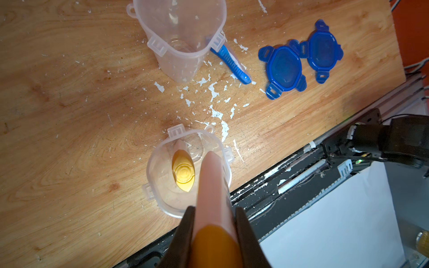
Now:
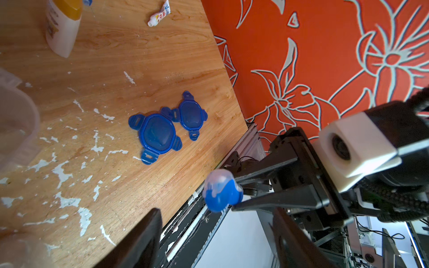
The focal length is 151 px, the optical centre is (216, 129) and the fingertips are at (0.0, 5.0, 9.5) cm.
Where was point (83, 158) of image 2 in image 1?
[225, 82]
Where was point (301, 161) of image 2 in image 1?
out of view
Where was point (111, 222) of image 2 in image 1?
[240, 140]
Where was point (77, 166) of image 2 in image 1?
[222, 88]
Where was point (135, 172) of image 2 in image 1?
[260, 104]
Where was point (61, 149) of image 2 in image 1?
[213, 72]
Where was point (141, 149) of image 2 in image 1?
[267, 82]
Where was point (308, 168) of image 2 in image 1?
out of view
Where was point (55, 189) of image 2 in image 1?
[209, 101]
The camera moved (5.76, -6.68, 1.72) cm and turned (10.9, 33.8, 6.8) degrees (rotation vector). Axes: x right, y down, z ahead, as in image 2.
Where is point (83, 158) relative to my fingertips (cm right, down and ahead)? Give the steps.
Same point in image 1: (225, 82)
Lens distortion: small, but non-square pixels can throw off triangulation
Depth ≈ 24.2 cm
Right of the camera ≈ -21.6 cm
Down from the camera ≈ 4.3 cm
From the fingertips = (right, down, depth) - fingertips = (-21.6, 4.3, 24.2) - (0.0, 5.0, 9.5) = (-21.6, -0.7, 14.7) cm
Would the fingertips close on that exact spot? no
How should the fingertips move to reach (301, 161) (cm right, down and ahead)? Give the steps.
Same point in image 1: out of view, so can't triangulate
Depth ≈ 17.1 cm
Right of the camera ≈ 9.6 cm
Down from the camera ≈ 3.4 cm
From the fingertips = (right, down, depth) - fingertips = (9.6, 3.4, 17.1) - (0.0, 5.0, 9.5) = (9.6, -1.6, 7.6) cm
Would the fingertips close on that exact spot? no
